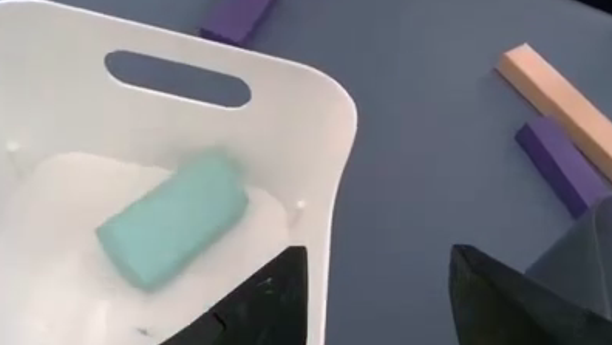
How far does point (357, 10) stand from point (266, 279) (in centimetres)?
30.0

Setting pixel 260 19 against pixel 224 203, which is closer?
pixel 224 203

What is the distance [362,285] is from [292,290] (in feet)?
0.521

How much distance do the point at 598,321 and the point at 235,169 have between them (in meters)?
0.189

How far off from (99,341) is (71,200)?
0.213ft

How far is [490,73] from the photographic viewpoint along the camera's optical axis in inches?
13.78

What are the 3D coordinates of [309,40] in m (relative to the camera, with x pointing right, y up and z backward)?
(0.003, 0.084, -0.323)

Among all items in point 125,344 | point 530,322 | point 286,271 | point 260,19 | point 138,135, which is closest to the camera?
point 530,322

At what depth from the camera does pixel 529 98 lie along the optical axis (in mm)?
340

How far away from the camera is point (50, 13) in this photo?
7.17 inches

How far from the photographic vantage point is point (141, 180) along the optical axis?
9.38 inches

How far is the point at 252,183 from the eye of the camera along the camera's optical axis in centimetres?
24.6

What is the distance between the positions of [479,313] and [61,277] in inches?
7.04

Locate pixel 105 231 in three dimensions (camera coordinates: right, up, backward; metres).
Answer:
(-0.081, -0.024, -0.207)

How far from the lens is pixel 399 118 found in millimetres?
304

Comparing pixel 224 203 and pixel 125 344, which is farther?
pixel 224 203

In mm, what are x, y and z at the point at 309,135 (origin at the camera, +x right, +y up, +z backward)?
(2, 15, -210)

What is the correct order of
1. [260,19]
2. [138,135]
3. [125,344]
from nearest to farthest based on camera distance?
[125,344] < [138,135] < [260,19]

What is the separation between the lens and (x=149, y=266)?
0.678 feet

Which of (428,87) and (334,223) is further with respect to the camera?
(428,87)

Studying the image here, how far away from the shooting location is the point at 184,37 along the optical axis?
187 mm

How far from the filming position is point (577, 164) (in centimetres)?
29.9

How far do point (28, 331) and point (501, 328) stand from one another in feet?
0.599
